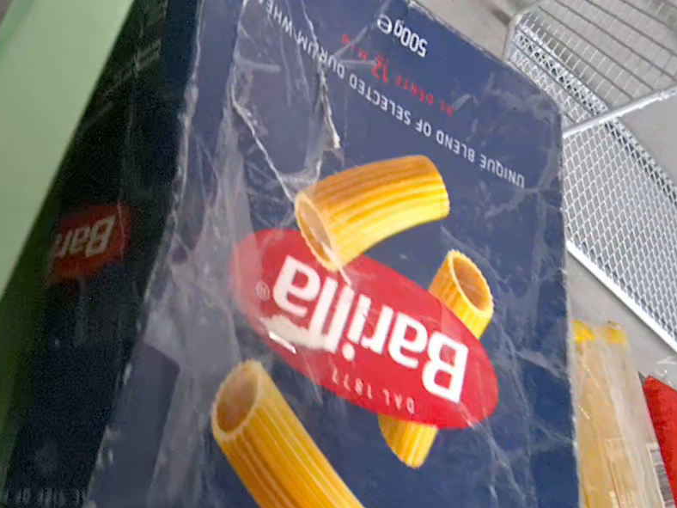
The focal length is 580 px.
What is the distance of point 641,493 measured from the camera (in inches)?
11.58

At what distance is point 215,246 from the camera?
116 mm

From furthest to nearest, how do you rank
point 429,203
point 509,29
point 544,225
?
point 509,29 > point 544,225 > point 429,203

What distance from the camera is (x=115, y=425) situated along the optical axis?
0.086 m

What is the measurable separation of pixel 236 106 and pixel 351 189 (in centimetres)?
4.0

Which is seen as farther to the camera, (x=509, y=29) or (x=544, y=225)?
(x=509, y=29)

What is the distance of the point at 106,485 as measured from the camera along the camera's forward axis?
0.083 meters

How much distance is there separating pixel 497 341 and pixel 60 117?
0.136 meters

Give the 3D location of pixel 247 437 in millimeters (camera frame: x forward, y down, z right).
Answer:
(111, 34, -18)

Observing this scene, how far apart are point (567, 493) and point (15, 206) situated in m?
0.159

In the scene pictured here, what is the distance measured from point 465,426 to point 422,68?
0.097 metres

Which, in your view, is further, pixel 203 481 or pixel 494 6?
pixel 494 6

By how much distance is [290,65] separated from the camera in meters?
0.152

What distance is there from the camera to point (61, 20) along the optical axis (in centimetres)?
7.7

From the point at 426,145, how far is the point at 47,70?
0.414ft

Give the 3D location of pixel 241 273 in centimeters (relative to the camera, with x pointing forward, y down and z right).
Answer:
(12.2, 0.4, -2.1)

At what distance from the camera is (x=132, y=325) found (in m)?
0.093

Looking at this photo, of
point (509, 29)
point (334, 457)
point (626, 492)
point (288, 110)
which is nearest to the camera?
point (334, 457)

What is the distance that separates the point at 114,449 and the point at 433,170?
4.91 inches

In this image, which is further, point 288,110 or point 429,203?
point 429,203

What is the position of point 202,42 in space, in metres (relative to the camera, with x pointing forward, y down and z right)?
(0.122, -0.041, -0.029)

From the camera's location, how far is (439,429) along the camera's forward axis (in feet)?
0.500

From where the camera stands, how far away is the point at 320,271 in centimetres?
14.1
